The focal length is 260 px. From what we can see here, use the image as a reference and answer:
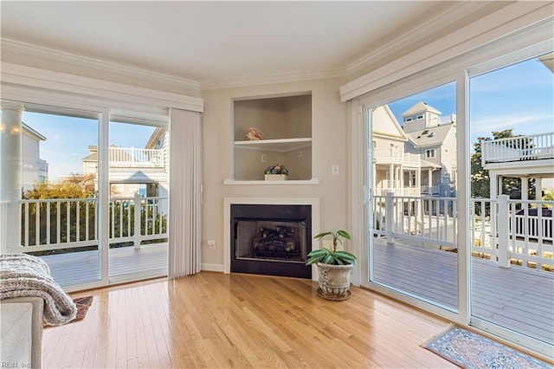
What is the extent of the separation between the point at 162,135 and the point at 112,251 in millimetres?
1472

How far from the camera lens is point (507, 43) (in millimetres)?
1662

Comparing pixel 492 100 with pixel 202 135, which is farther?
pixel 202 135

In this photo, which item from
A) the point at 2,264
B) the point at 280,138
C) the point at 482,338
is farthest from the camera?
the point at 280,138

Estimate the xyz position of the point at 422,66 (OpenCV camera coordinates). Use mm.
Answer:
(1126, -912, 2045)

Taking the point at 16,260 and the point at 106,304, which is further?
the point at 106,304

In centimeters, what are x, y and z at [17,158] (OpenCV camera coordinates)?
(-239, -24, 245)

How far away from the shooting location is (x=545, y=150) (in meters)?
1.64

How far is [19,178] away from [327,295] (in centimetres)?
304

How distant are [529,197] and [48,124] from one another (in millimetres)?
4053

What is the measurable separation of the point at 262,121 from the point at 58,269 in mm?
2847

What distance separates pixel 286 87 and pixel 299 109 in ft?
2.10

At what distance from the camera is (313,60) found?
2.64m

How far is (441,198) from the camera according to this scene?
2148mm

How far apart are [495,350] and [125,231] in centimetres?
391

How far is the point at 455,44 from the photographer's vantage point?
5.99ft

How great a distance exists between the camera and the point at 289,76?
2959mm

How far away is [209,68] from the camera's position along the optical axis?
111 inches

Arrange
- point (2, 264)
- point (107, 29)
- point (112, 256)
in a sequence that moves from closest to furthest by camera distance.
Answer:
point (2, 264) → point (107, 29) → point (112, 256)

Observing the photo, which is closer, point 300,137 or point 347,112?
point 347,112

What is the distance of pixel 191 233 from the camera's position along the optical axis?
10.2 ft

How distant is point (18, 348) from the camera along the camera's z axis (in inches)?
36.1

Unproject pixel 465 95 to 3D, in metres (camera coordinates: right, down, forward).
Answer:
(1.36, -0.64, 1.92)
